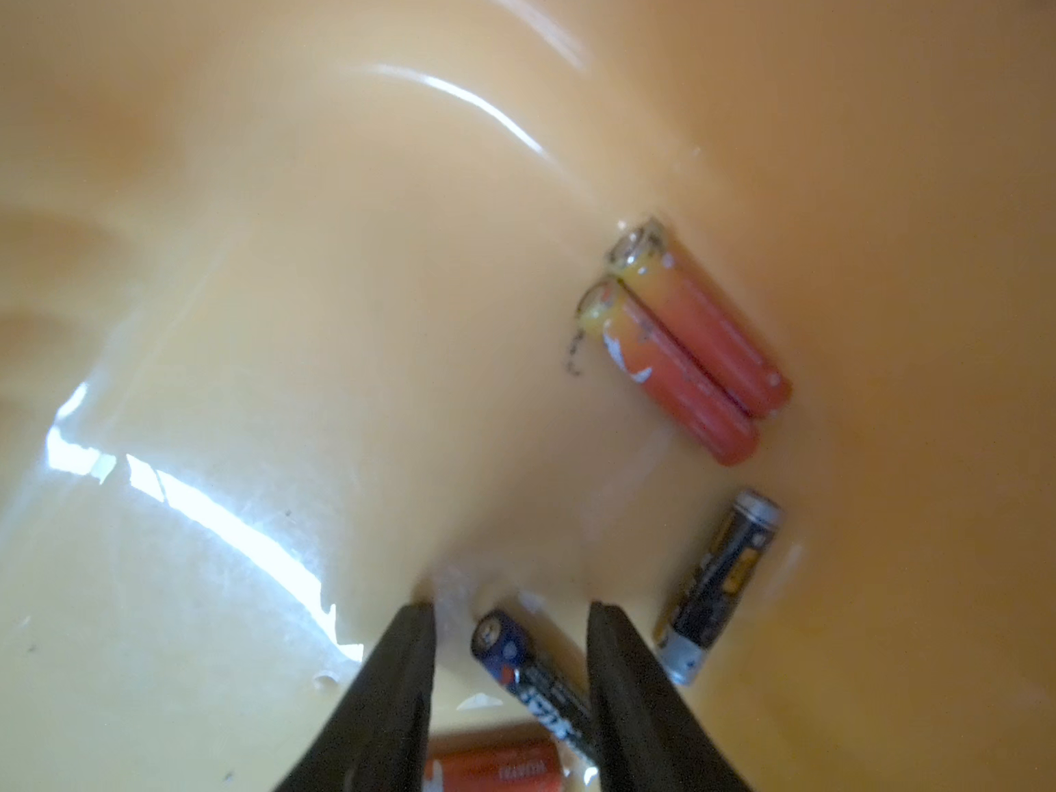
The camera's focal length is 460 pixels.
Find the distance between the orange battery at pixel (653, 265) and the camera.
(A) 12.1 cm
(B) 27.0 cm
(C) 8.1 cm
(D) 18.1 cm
(C) 8.1 cm
